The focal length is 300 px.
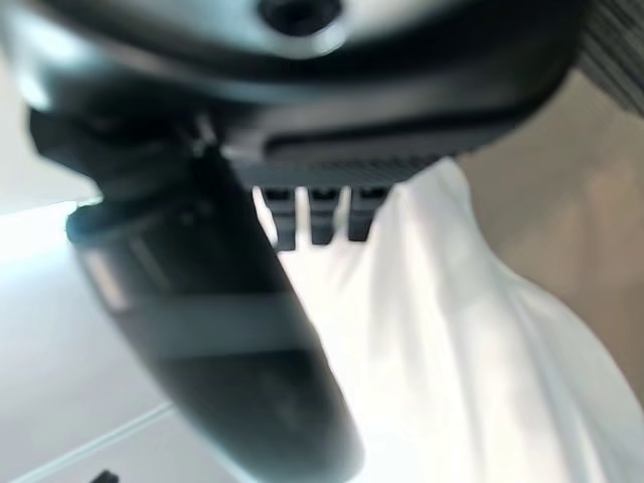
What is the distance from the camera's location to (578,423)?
6.26 inches

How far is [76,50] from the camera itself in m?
0.04

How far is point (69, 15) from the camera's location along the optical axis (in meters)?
0.04

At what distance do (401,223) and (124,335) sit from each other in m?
0.15

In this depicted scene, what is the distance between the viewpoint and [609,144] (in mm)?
286

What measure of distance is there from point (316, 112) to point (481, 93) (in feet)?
0.09

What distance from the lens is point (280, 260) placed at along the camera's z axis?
0.07 m

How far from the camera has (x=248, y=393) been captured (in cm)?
6.3

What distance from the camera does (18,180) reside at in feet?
2.40

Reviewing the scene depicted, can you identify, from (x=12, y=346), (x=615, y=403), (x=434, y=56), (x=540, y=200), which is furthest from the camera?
(x=12, y=346)

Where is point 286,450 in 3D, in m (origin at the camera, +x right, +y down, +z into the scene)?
(-0.008, 0.043, 0.067)

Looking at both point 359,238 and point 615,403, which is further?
point 615,403

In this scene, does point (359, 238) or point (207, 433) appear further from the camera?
point (359, 238)

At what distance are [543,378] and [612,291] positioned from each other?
0.362ft

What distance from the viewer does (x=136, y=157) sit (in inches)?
2.02

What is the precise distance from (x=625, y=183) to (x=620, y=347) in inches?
6.65

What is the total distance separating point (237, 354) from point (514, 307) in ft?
0.56

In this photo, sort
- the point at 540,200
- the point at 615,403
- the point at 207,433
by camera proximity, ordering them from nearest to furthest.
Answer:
the point at 207,433 < the point at 615,403 < the point at 540,200

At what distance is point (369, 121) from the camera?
2.08 inches

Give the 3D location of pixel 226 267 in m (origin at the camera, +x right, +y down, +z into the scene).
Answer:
(-0.019, 0.003, 0.059)

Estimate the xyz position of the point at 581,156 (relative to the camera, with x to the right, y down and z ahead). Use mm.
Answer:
(225, -84, 261)

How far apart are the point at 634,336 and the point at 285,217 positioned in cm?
25.3
